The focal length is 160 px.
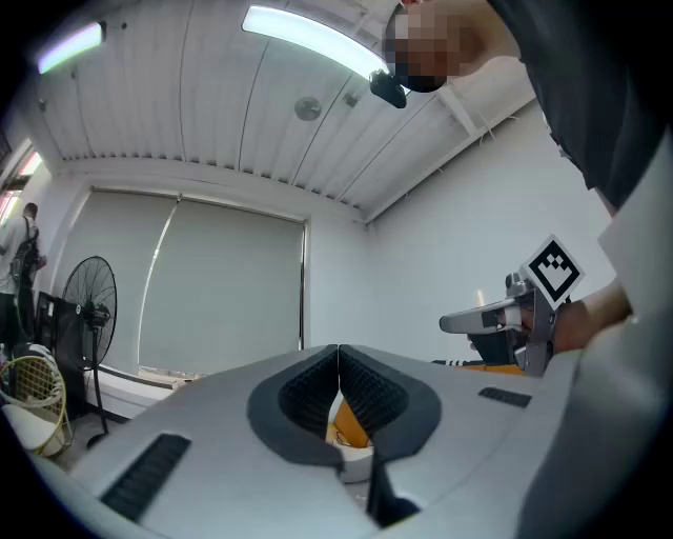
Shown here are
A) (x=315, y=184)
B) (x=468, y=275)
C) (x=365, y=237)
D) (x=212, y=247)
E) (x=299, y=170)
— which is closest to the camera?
(x=468, y=275)

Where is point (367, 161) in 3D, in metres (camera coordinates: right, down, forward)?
(0.354, -1.276, 1.678)

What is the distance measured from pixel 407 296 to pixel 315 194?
1.855m

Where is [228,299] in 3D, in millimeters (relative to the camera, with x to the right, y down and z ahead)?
(-1135, 330, 1441)

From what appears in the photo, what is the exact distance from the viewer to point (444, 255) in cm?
151.8

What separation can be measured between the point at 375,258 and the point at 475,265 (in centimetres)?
134.9

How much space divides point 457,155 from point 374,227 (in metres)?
1.554

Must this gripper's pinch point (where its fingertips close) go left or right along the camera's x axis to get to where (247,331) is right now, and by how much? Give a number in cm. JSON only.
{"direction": "left", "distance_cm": 94.3}

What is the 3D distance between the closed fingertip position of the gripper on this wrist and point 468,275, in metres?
1.721

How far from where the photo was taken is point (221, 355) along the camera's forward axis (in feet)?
4.045

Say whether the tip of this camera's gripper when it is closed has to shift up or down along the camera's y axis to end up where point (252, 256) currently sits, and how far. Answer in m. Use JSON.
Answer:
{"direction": "up", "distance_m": 0.187}

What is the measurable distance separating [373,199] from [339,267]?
1.215m

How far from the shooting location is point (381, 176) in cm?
188.7

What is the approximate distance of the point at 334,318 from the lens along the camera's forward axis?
1784mm

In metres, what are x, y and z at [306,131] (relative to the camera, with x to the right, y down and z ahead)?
(-0.317, -1.383, 1.292)

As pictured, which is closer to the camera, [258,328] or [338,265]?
[258,328]

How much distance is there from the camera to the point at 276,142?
136.9 centimetres

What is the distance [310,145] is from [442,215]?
165.9 cm

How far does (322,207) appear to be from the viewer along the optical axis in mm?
2144

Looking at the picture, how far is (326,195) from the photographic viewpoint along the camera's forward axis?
2.189m

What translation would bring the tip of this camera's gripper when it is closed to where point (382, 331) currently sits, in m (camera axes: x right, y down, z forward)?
(0.596, 0.812, 1.927)

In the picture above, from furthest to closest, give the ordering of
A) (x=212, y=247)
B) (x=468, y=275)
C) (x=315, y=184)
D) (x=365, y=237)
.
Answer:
(x=365, y=237)
(x=315, y=184)
(x=212, y=247)
(x=468, y=275)

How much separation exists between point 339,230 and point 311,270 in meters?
0.776

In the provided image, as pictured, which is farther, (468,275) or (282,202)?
(282,202)

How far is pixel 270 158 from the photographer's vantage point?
1539 mm

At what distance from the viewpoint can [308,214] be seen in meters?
2.063

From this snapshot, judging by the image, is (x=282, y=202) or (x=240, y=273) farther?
(x=282, y=202)
